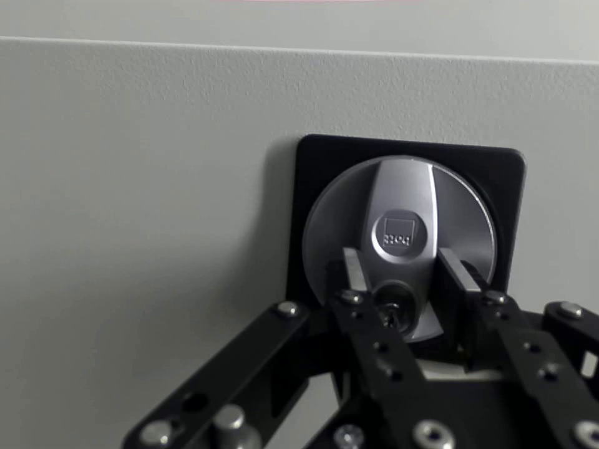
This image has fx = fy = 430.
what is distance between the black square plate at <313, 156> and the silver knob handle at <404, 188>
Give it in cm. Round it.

Close to 4 centimeters.

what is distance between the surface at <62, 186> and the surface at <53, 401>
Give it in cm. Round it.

Close to 12 centimeters.

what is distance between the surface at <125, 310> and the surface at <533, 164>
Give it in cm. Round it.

Close to 22 centimeters.

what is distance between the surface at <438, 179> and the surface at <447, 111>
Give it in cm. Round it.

Close to 5 centimeters.

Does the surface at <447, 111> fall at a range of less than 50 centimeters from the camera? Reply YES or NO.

YES

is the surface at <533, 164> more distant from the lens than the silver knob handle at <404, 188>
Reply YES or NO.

YES

